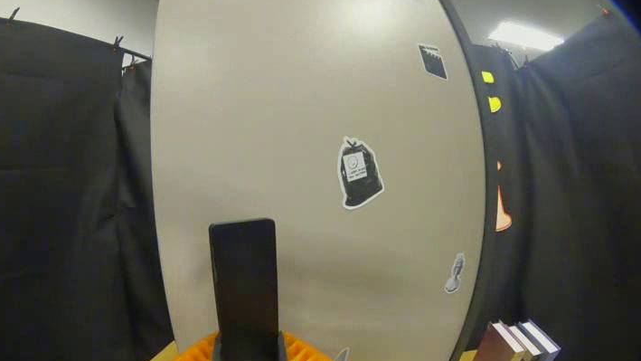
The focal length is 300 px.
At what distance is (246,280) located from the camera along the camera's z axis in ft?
0.424

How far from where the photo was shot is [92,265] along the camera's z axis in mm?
787

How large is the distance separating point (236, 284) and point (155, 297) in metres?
1.062

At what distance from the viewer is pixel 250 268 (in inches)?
5.16

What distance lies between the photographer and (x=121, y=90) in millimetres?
1078

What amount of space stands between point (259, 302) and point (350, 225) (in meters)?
0.069

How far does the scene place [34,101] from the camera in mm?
631

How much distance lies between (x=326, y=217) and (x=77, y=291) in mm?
1062

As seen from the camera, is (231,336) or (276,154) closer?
(231,336)

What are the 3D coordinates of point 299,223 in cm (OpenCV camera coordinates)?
(-1.1, 2.7, 15.7)

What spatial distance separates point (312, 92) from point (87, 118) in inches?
46.19

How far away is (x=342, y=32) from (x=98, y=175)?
1.127m

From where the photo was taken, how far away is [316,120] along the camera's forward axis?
164 mm

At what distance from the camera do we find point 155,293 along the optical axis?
908 mm

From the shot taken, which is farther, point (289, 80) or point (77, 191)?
point (77, 191)

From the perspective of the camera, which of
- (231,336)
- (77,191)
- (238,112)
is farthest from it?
(77,191)

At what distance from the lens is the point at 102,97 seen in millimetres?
970

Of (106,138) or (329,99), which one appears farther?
(106,138)

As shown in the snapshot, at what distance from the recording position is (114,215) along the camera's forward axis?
932 mm

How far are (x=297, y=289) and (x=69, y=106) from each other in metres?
1.194

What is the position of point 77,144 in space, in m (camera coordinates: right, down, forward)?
(-0.886, -0.190, 0.827)

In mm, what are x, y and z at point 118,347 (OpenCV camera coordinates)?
(-748, 737, 764)

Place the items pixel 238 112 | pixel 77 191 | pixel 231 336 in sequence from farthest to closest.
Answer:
pixel 77 191 → pixel 238 112 → pixel 231 336
